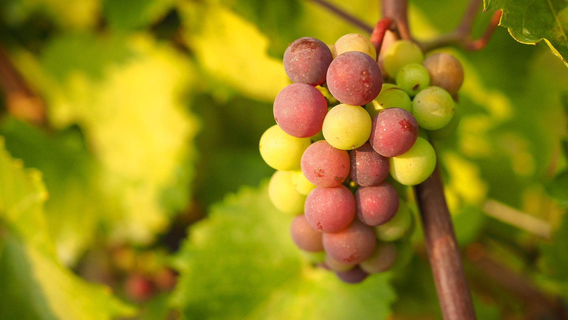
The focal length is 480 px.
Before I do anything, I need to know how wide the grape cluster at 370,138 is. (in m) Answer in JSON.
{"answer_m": 0.049}
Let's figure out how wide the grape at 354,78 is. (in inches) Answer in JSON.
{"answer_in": 0.6}
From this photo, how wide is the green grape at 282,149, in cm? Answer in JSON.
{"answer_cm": 1.3}
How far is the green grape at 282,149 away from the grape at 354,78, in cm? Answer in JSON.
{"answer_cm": 3.2}
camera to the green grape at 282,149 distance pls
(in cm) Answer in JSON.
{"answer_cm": 14.2}
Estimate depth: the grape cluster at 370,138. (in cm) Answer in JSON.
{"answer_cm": 13.4}
